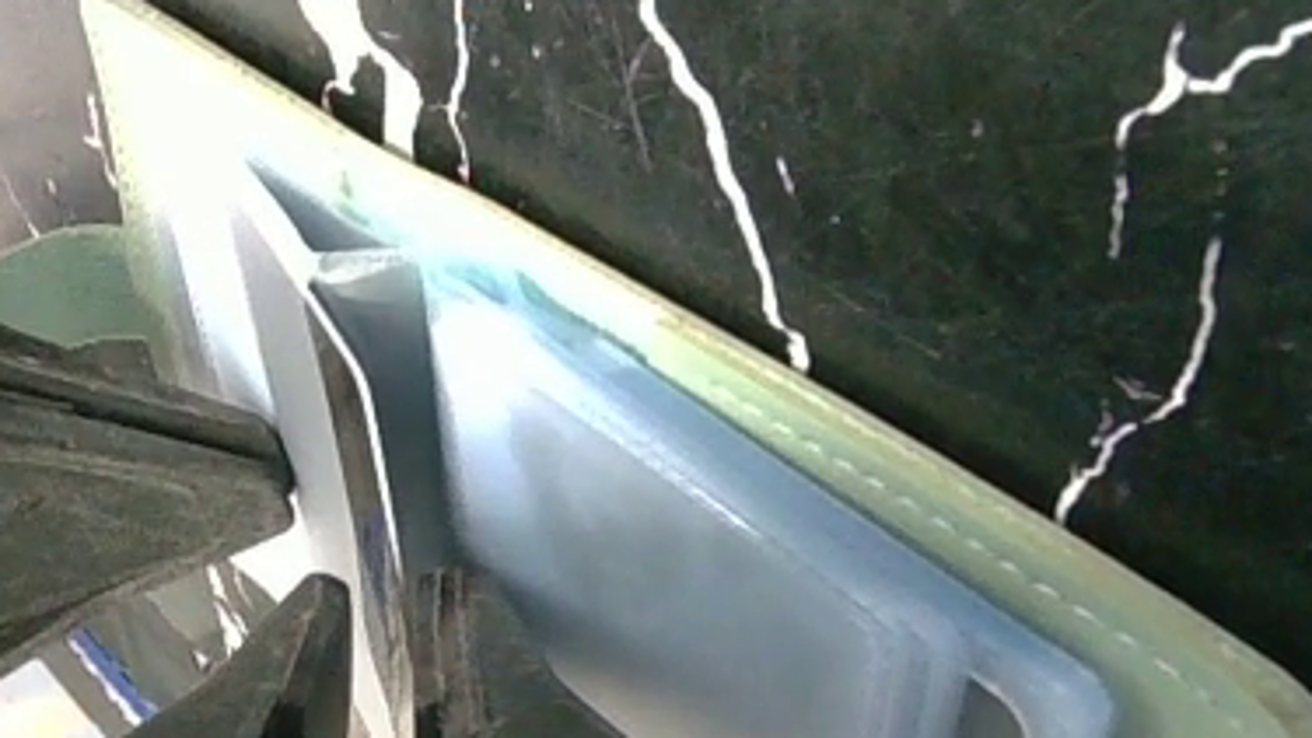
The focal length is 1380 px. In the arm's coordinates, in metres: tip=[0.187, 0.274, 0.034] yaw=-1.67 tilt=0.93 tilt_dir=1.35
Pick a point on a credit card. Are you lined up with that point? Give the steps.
Credit card: pixel (351, 407)
Spot straight below the gripper: (411, 574)
Gap right in the image ≈ -0.012 m
Gap up in the image ≈ 0.015 m
Image right, in the arm's axes = (cos(yaw), sin(yaw)) = (cos(-1.67), sin(-1.67)) = (-0.099, -0.995)
Image up, in the arm's axes = (-sin(yaw), cos(yaw)) = (0.995, -0.099)
Move = gap right * image right + gap up * image up = -0.012 * (-0.099, -0.995) + 0.015 * (0.995, -0.099) = (0.016, 0.010) m
Goal = tip + move = (0.187, 0.274) + (0.016, 0.010) = (0.203, 0.284) m
Length of the move = sqrt(0.016^2 + 0.010^2) = 0.019 m
Lined up (within 0.02 m)? 0.019 < 0.02, so yes
